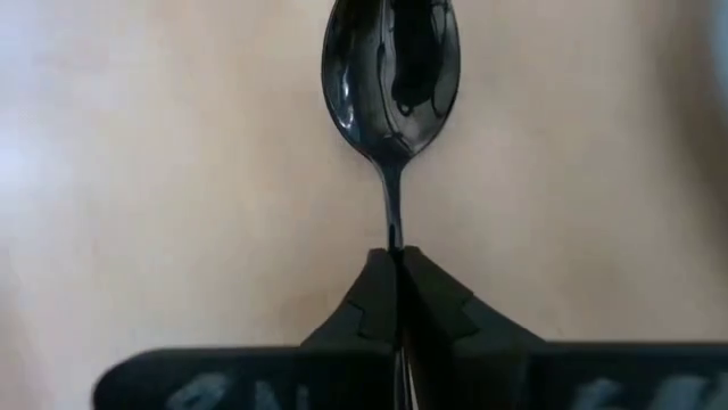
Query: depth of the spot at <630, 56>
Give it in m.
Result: 0.114 metres
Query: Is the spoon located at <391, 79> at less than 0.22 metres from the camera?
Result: yes
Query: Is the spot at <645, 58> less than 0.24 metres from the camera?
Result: yes
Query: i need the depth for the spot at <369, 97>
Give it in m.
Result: 0.102 metres
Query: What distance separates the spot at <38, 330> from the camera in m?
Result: 0.129 metres
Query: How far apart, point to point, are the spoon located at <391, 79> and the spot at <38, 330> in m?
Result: 0.149 metres
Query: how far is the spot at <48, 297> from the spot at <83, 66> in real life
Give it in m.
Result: 0.082 metres
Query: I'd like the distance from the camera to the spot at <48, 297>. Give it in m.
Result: 0.129 metres
